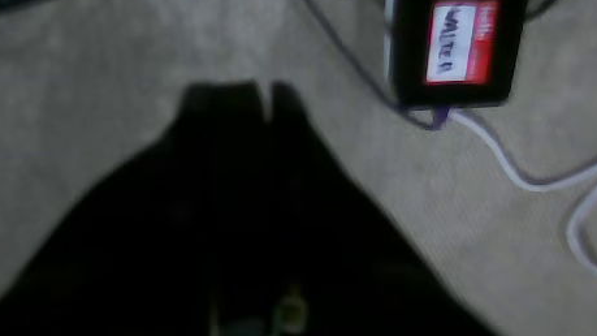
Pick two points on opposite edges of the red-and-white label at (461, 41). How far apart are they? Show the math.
Physical size ≈ 5.1 cm
Edges: (430, 38), (492, 44)
Apparent size = √((492 - 430)² + (44 - 38)²) = 62 px
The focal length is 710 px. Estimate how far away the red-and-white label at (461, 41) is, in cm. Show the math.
Distance = focal length · physical size / apparent size = 710 · 5.1 / 62 = 58.4 cm
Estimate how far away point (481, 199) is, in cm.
78.4
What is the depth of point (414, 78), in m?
0.588
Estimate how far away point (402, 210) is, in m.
0.796
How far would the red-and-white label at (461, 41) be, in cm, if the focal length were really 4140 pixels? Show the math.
Distance = focal length · physical size / apparent size = 4140 · 5.1 / 62 = 340.5 cm
